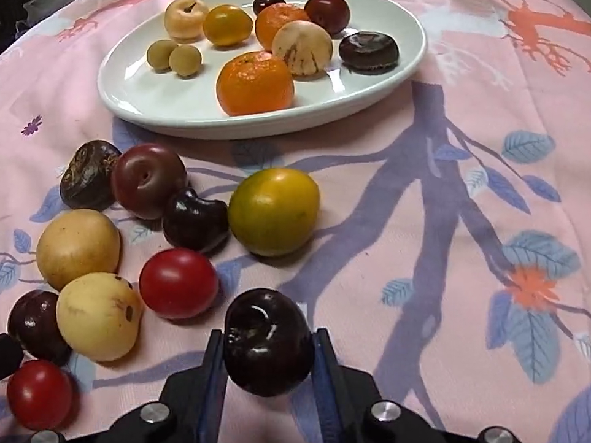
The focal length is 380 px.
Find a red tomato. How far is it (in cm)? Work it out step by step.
Pixel: (178, 284)
Endpoints: (163, 250), (193, 318)
Size in the image = √((193 - 163)² + (318 - 250)²) = 74 px
Physical size ≈ 3.0 cm
Depth = focal length × physical size / size in the image = 380 × 3.0 / 74 = 15.4 cm
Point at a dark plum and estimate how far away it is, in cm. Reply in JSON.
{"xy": [269, 354], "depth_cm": 10.3}
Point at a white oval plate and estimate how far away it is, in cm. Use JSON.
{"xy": [178, 106], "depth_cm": 24.9}
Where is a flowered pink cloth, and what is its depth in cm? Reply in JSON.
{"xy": [553, 189], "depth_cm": 17.1}
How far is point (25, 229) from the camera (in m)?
0.207
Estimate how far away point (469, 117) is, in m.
0.214
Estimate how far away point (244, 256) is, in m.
0.175
